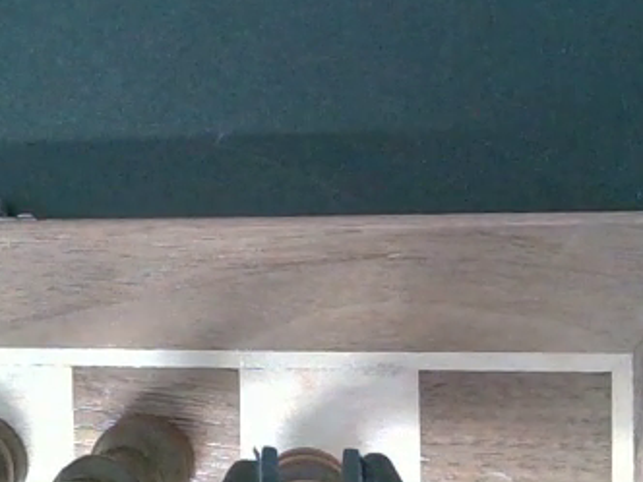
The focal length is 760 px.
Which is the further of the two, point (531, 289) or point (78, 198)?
point (78, 198)

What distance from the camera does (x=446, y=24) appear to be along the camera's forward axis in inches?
5.86

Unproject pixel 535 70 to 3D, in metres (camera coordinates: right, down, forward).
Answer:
(0.041, -0.033, 0.147)

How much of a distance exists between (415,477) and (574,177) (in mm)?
64

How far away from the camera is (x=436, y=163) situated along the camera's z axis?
0.492 feet

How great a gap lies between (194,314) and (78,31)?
0.069 meters

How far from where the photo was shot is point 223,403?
131 mm

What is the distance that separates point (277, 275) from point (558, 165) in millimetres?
60

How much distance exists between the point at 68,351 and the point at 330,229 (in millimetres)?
52

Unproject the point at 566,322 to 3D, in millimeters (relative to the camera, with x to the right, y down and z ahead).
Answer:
(39, 13, 124)

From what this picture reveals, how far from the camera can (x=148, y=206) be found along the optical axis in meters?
0.156

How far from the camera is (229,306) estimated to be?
0.130 m

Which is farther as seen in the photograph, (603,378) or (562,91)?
(562,91)

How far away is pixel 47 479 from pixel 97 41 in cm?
8.8

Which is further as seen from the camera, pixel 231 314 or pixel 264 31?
pixel 264 31

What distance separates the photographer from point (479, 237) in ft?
0.411

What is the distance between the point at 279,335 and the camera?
0.424 ft

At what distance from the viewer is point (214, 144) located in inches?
6.08

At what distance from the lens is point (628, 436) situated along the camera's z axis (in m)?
0.124

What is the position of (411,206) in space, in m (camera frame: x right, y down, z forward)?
(0.018, -0.007, 0.151)

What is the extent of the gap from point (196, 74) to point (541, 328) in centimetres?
8.3
